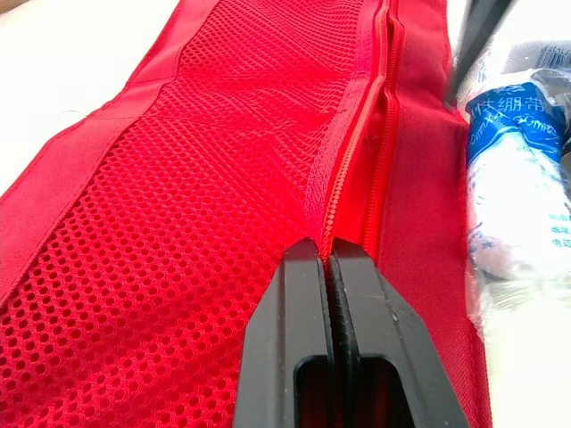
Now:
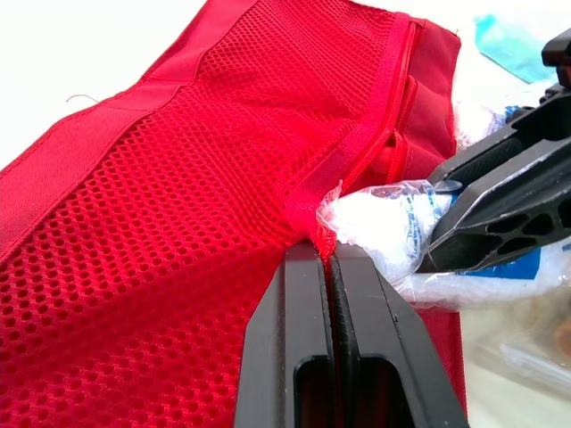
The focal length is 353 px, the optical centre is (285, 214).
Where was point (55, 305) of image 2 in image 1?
[53, 321]
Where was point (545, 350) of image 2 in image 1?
out of view
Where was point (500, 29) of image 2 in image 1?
out of view
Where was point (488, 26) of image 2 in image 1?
out of view
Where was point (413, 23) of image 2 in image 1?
out of view
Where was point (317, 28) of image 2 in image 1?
out of view
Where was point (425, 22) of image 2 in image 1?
out of view
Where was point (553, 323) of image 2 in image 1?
out of view
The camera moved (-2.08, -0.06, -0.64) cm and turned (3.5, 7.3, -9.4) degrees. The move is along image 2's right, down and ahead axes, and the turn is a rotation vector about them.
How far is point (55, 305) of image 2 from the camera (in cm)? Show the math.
In image 1: (53, 321)
Lens distortion: small
With the camera's turn undone = (53, 321) rotated by (-3.5, -7.3, 9.4) degrees = (-42, 309)
Shift in x = -42 − 55 = -97 px
Pixels from centre = -42 − 285 = -327 px
Depth = (focal length × move right − pixels from centre × move ahead) ÷ shift = (353 × (-2.08) − (-327) × (-0.64)) ÷ (-97) = (-734.24 − 209.28) ÷ (-97) = -943.52 ÷ (-97) = 9.7 cm
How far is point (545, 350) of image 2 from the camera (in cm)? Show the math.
In image 1: out of view, so can't triangulate
Depth ≈ 12.9 cm
